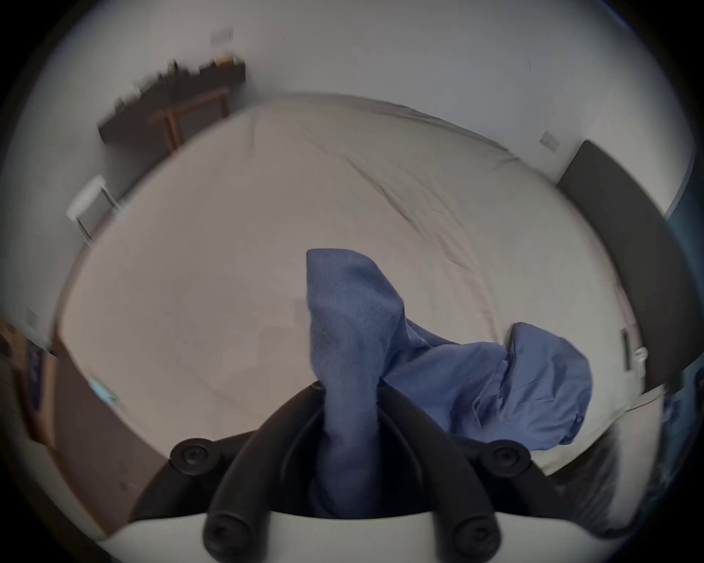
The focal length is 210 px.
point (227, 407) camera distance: 6.6 inches
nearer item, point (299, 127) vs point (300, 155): point (300, 155)
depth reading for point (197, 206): 12.0 inches
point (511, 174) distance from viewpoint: 24.5 inches
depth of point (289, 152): 16.7 inches
